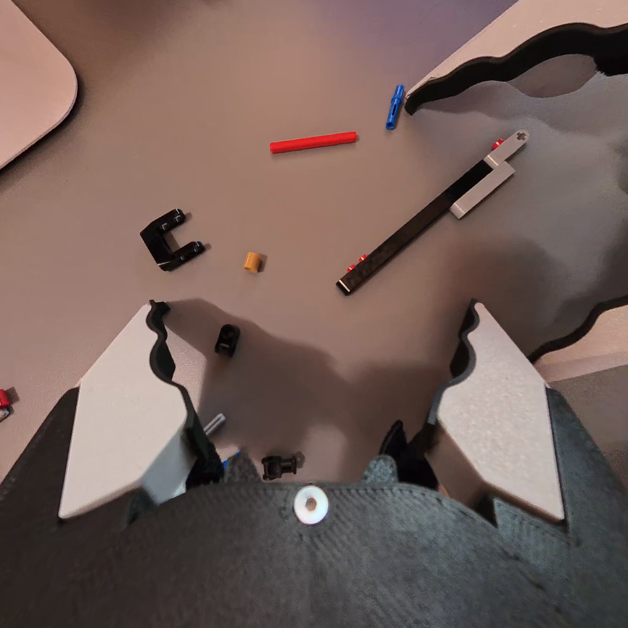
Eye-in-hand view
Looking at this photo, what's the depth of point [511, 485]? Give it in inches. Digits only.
2.2

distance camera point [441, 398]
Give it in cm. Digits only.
7.3

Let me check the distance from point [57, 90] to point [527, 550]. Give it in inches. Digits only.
10.5

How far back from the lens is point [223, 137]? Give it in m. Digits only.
0.152

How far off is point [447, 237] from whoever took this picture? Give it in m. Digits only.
0.144

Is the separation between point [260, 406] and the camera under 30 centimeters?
Yes.

